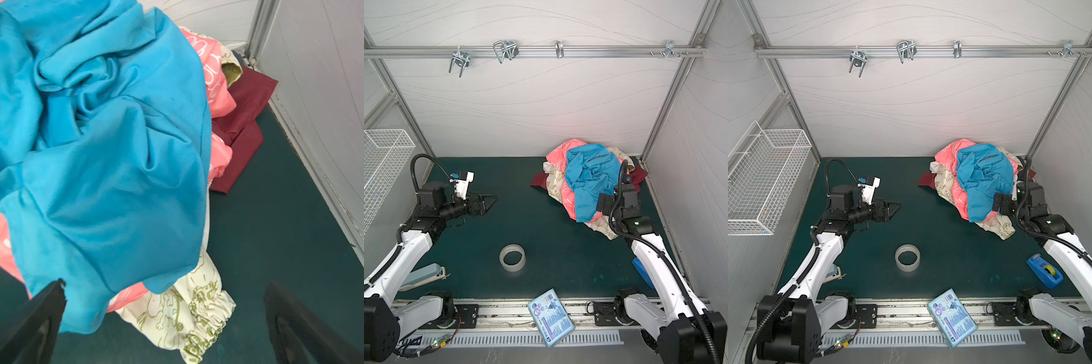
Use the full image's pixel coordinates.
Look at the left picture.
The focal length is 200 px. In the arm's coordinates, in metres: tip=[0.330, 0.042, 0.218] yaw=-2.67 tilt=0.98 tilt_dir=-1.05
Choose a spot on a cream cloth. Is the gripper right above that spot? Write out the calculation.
Cream cloth: at (196, 308)
Where the gripper would land: (165, 296)
Error right in the picture ≈ 0.035 m
Error up in the picture ≈ -0.012 m
Picture right, in the arm's axes = (cos(yaw), sin(yaw)) = (cos(-2.67), sin(-2.67)) = (-0.891, -0.454)
Picture up, in the arm's axes = (-sin(yaw), cos(yaw)) = (0.454, -0.891)
Move = error right × picture right + error up × picture up = 0.035 × (-0.891, -0.454) + (-0.012) × (0.454, -0.891) = (-0.037, -0.005) m
New position = tip + move = (0.330, 0.042) + (-0.037, -0.005) = (0.293, 0.037) m
Length of the move = √((-0.037)² + (-0.005)²) = 0.037 m
Lined up (within 0.02 m)? 0.037 ≥ 0.02, so no
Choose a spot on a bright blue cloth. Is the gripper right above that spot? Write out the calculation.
Bright blue cloth: at (83, 142)
Where the gripper would land: (165, 296)
Error right in the picture ≈ -0.061 m
Error up in the picture ≈ 0.102 m
Picture right, in the arm's axes = (cos(yaw), sin(yaw)) = (cos(-2.67), sin(-2.67)) = (-0.891, -0.454)
Picture up, in the arm's axes = (-sin(yaw), cos(yaw)) = (0.454, -0.891)
Move = error right × picture right + error up × picture up = -0.061 × (-0.891, -0.454) + 0.102 × (0.454, -0.891) = (0.101, -0.063) m
New position = tip + move = (0.330, 0.042) + (0.101, -0.063) = (0.431, -0.021) m
Length of the move = √(0.101² + (-0.063)²) = 0.119 m
Lined up (within 0.02 m)? 0.119 ≥ 0.02, so no
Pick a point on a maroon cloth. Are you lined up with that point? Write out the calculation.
Maroon cloth: at (247, 103)
Where the gripper would land: (165, 296)
Error right in the picture ≈ 0.154 m
Error up in the picture ≈ 0.287 m
Picture right, in the arm's axes = (cos(yaw), sin(yaw)) = (cos(-2.67), sin(-2.67)) = (-0.891, -0.454)
Picture up, in the arm's axes = (-sin(yaw), cos(yaw)) = (0.454, -0.891)
Move = error right × picture right + error up × picture up = 0.154 × (-0.891, -0.454) + 0.287 × (0.454, -0.891) = (-0.007, -0.326) m
New position = tip + move = (0.330, 0.042) + (-0.007, -0.326) = (0.323, -0.284) m
Length of the move = √((-0.007)² + (-0.326)²) = 0.326 m
Lined up (within 0.02 m)? 0.326 ≥ 0.02, so no
